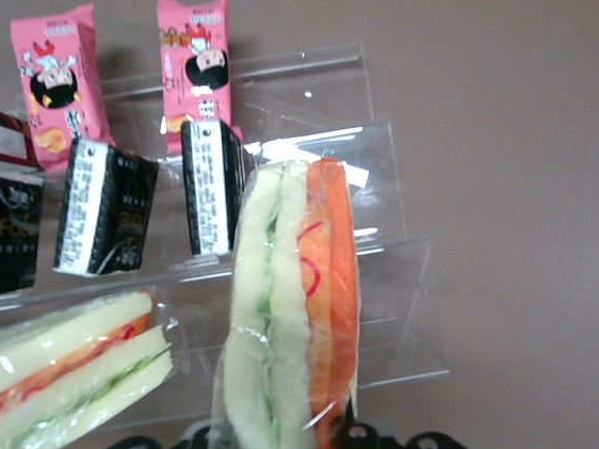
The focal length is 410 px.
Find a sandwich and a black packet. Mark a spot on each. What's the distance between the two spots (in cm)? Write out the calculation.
Sandwich: at (60, 372), depth ~ 17.7 cm
Black packet: at (110, 183), depth ~ 22.3 cm
Gap in the image plane ~ 9.0 cm
Depth gap = 22.3 - 17.7 = 4.6 cm
Straight-line distance = sqrt(gap in the image plane**2 + depth gap**2) = sqrt(9.0**2 + 4.6**2) = 10.1 cm
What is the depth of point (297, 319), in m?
0.123
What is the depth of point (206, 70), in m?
0.298
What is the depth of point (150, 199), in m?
0.267
